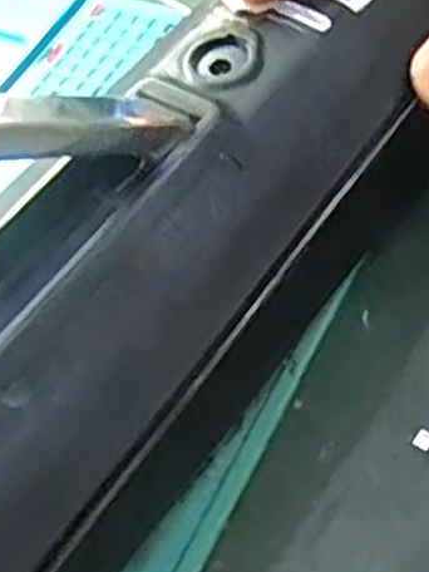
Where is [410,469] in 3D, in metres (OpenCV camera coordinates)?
(0.054, 0.050, 0.250)

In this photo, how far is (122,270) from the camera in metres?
0.208

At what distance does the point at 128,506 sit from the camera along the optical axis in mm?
254

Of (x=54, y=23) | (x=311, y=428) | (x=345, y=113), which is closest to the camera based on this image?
(x=345, y=113)

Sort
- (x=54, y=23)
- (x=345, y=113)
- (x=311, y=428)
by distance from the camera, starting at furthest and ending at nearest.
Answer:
(x=54, y=23) > (x=311, y=428) > (x=345, y=113)

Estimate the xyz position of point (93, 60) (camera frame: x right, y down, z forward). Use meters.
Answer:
(-0.047, -0.089, 0.367)

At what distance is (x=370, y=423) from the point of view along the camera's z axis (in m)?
0.261

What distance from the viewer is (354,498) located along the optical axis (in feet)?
0.821

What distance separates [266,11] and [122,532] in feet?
0.475

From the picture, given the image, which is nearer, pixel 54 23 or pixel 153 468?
pixel 153 468

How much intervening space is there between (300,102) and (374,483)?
0.104 meters

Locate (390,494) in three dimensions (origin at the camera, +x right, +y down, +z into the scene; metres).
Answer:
(0.048, 0.056, 0.248)

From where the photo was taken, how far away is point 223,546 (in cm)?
24.9

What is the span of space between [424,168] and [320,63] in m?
0.085

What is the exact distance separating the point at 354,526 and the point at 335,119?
0.353ft

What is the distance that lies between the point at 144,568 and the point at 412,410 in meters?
0.084

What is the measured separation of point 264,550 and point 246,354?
56mm

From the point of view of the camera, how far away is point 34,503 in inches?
7.76

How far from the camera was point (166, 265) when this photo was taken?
21.2 centimetres

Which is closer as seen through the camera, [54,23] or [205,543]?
[205,543]

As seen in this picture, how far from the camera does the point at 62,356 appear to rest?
0.661ft

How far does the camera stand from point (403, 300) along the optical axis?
284 mm
